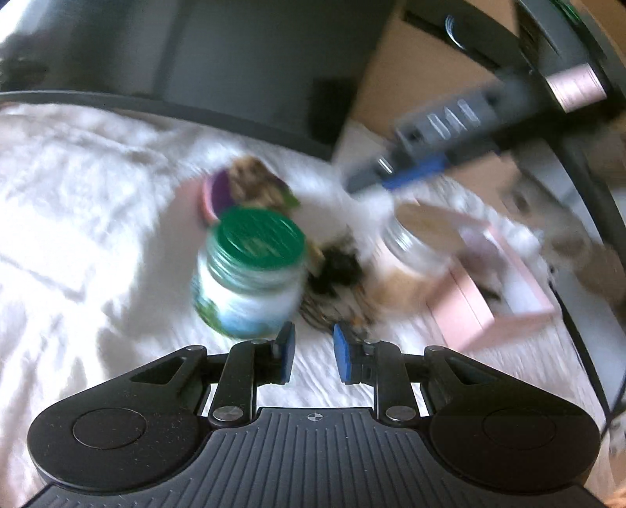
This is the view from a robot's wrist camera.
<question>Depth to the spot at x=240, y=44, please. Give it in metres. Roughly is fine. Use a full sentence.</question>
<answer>Seen from the camera, the spot at x=240, y=44 lies at a depth of 0.25 metres.</answer>
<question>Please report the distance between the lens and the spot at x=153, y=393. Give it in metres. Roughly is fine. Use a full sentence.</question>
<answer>The range from the camera to the spot at x=153, y=393 is 0.06 metres.</answer>
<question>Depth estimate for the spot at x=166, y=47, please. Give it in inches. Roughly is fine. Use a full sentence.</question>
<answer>The estimated depth of the spot at x=166, y=47 from the camera is 10 inches.</answer>
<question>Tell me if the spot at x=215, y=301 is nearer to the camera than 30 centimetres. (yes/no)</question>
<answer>yes</answer>
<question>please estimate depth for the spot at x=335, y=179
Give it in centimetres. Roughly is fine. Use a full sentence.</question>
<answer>The spot at x=335, y=179 is at a depth of 41 centimetres.</answer>
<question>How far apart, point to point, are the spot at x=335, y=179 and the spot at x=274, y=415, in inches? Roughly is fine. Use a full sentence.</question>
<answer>The distance from the spot at x=335, y=179 to the spot at x=274, y=415 is 15 inches.</answer>
